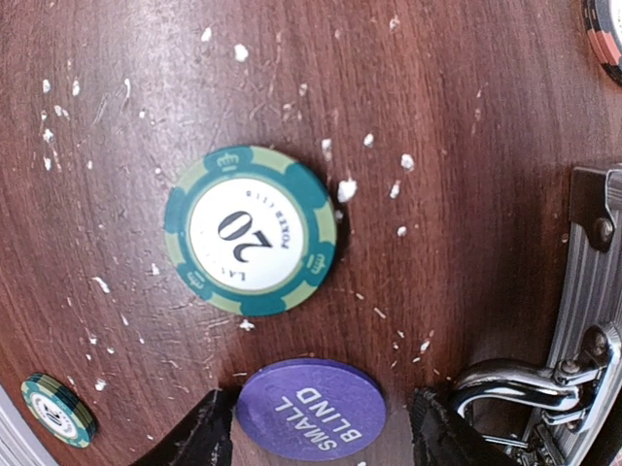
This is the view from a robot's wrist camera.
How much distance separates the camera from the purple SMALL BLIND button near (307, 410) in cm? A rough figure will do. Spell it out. Nine centimetres.
